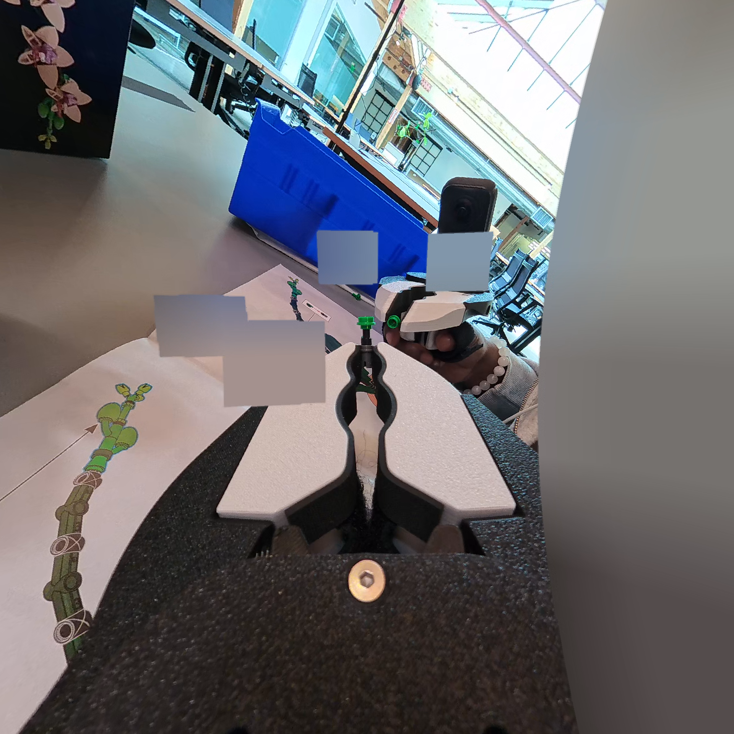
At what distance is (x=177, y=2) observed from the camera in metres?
1.603

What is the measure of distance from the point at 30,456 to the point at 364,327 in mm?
129

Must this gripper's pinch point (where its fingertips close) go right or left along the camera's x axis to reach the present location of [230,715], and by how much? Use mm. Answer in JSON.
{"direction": "left", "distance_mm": 17}

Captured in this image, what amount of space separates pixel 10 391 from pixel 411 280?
24.9cm

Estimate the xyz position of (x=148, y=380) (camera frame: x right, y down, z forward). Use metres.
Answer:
(-0.109, 0.007, 0.153)

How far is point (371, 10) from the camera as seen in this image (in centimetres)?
498.4

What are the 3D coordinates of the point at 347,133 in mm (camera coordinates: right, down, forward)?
(-171, -2036, 2682)

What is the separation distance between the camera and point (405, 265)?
1.235 ft

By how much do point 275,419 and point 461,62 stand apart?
6.947 metres

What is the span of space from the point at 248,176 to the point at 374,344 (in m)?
0.206

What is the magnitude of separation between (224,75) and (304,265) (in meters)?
3.479

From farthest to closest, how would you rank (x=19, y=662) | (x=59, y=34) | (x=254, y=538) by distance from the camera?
(x=59, y=34)
(x=19, y=662)
(x=254, y=538)

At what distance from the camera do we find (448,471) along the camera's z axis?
0.072 m

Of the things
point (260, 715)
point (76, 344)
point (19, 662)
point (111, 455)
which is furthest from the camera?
point (76, 344)

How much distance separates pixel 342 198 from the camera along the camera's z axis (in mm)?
321

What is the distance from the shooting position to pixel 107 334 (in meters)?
0.158

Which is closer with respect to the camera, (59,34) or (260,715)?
(260,715)

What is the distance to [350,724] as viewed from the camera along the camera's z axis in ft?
0.121

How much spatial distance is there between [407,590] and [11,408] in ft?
0.512

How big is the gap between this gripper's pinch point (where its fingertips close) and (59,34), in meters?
0.285

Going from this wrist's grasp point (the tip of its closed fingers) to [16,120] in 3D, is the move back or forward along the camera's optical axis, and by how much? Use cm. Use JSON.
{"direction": "forward", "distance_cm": 5.9}

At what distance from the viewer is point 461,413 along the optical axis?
0.290ft

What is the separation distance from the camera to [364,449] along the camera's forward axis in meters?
0.211

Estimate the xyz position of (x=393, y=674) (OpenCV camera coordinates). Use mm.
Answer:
(4, 41, 41)

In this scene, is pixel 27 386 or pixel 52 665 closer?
pixel 52 665

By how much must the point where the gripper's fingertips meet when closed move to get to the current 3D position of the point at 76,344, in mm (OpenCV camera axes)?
(-138, -2, 2)

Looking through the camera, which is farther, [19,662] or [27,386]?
[27,386]
